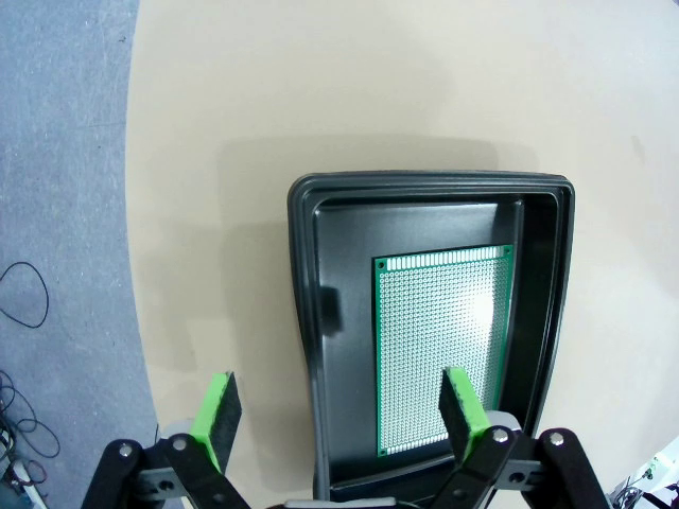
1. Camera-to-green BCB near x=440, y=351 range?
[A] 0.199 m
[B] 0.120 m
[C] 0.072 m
A
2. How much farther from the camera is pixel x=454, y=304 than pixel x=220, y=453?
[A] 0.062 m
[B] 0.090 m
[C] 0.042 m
B
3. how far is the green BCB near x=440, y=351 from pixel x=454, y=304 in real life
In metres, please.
0.027 m.
